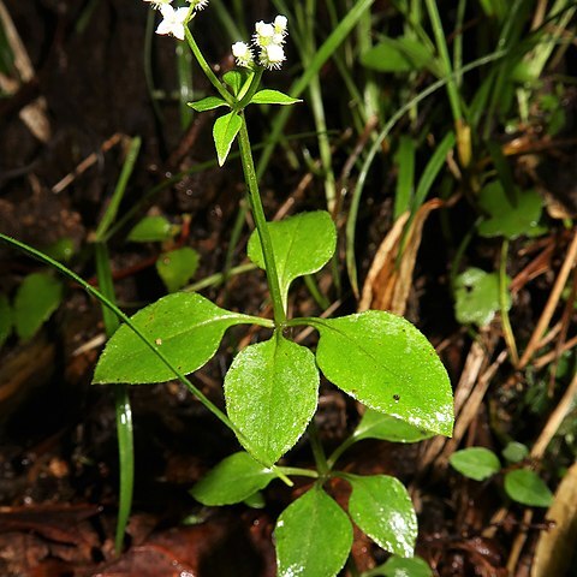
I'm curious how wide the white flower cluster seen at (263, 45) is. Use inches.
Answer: 0.4 in
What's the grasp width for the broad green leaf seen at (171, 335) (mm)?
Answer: 15 mm
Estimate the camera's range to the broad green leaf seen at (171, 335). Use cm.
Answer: 18.8 cm
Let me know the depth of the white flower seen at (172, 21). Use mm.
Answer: 161 mm
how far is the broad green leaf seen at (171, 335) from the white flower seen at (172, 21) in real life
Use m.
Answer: 0.060 m
